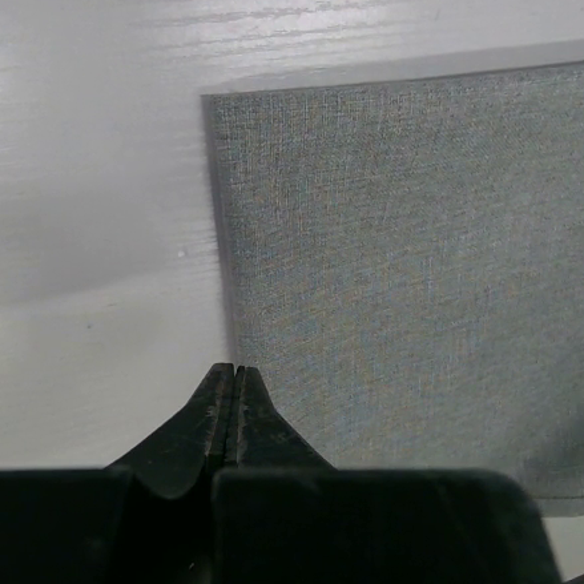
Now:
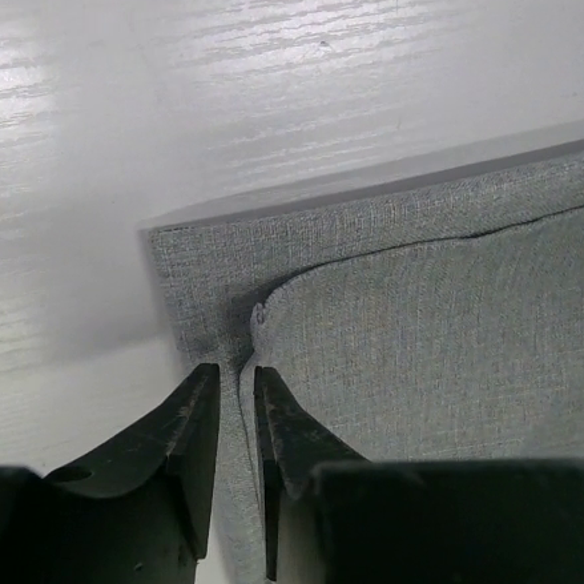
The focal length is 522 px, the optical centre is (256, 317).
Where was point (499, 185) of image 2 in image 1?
[516, 85]
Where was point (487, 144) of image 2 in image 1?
[507, 47]
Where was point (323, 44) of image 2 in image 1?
out of view
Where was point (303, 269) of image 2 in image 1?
[348, 143]
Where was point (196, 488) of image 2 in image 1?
on the gripper
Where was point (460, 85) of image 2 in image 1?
out of view
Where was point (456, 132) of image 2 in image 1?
[483, 32]
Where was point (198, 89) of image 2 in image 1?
out of view
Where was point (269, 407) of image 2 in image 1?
on the gripper
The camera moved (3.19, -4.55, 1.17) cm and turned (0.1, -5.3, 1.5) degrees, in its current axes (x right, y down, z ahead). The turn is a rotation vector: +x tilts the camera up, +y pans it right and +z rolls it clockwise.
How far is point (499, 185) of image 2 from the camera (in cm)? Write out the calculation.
Same point in image 1: (516, 85)
Lens distortion: small
Without the rotation = (516, 85) rotated by (-0.1, 5.3, -1.5) degrees = (572, 66)
Parallax in y = 66 - 185 = -119 px
Pixels from centre = 66 - 317 = -251 px
Depth = (focal length * move down - pixels from centre * move ahead) / parallax = (522 * (-4.55) - (-251) * 1.17) / (-119) = (-2375.1 - (-293.67)) / (-119) = -2081.43 / (-119) = 17.5 cm
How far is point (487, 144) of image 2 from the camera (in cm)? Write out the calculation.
Same point in image 1: (507, 47)
Lens distortion: small
Without the rotation = (507, 47) rotated by (-0.1, 5.3, -1.5) degrees = (561, 27)
Parallax in y = 27 - 144 = -117 px
Pixels from centre = 27 - 317 = -290 px
Depth = (focal length * move down - pixels from centre * move ahead) / parallax = (522 * (-4.55) - (-290) * 1.17) / (-117) = (-2375.1 - (-339.3)) / (-117) = -2035.8 / (-117) = 17.4 cm
